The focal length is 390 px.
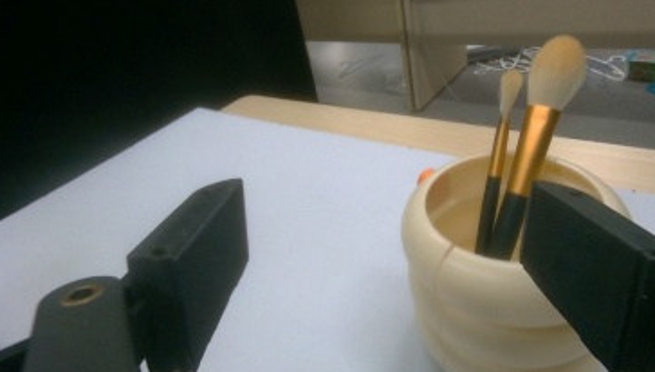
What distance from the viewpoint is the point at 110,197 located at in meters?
0.471

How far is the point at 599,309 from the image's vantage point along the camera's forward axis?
0.237 feet

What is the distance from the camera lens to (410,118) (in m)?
0.511

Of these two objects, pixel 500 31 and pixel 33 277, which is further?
pixel 500 31

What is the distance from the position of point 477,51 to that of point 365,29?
0.742m

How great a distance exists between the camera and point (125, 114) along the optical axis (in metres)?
1.260

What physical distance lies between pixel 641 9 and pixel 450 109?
0.778 m

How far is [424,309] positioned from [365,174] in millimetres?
208

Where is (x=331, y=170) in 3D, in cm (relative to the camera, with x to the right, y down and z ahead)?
(0.4, -1.6, 41.4)

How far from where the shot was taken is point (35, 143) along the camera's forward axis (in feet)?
3.605

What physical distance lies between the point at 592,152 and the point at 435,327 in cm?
29.3

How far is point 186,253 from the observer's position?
7.0cm

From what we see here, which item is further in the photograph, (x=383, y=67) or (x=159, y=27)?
(x=383, y=67)

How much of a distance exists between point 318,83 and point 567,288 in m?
2.335

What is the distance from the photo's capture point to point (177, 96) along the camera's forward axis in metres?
1.374

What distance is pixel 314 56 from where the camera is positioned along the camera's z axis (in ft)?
9.018

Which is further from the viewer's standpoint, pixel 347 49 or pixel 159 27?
pixel 347 49

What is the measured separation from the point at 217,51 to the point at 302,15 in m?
0.552

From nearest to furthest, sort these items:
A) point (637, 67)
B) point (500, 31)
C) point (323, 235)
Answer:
point (323, 235) → point (500, 31) → point (637, 67)

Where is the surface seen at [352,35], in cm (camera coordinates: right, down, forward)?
(11.5, -67.5, 173.3)

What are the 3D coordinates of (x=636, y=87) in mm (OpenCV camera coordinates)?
(1331, -424, 1600)

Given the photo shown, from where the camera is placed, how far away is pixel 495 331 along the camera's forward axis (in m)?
0.168

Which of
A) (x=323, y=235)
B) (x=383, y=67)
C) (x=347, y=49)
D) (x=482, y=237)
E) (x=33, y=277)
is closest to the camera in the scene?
(x=482, y=237)
